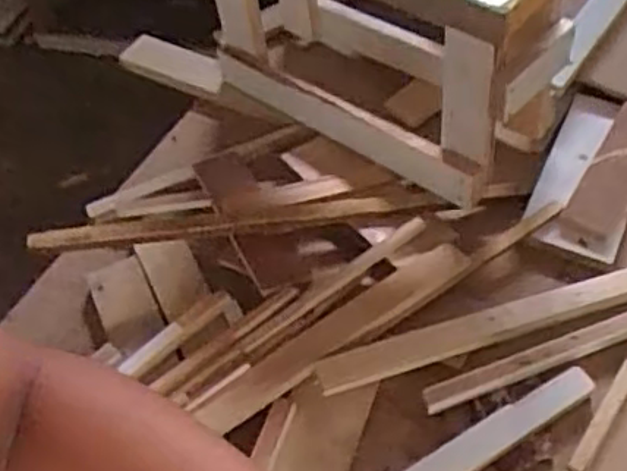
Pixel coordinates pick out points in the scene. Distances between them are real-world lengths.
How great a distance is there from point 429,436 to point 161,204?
0.385 metres

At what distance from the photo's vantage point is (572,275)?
30.43 inches

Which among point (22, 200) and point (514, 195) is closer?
point (514, 195)

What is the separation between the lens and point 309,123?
3.027 feet

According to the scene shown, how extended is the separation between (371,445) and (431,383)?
0.076 meters

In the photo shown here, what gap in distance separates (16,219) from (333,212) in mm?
1489

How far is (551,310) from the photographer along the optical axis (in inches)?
29.40

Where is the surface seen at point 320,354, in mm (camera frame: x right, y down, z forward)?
(6, 107, 729)

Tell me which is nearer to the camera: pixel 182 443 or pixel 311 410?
pixel 182 443

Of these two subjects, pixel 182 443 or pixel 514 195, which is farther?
pixel 514 195

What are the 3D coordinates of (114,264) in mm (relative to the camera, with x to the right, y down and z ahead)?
(-196, 30, 838)

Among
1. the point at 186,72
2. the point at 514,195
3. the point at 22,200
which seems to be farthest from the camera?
the point at 22,200

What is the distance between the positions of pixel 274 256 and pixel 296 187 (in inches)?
2.99

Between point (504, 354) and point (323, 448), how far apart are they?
184 millimetres

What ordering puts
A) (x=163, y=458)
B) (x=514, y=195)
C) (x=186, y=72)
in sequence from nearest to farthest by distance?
1. (x=163, y=458)
2. (x=514, y=195)
3. (x=186, y=72)

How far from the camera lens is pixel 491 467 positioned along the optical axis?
0.679 m

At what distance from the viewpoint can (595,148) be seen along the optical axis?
0.850 meters

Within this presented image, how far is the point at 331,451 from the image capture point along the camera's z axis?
0.698 metres

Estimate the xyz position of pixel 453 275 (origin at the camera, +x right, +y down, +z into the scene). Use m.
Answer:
(0.135, 0.038, 0.777)

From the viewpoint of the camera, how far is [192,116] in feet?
3.219

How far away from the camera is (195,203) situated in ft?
2.891

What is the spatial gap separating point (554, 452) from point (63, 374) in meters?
0.429

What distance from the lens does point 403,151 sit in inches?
33.20
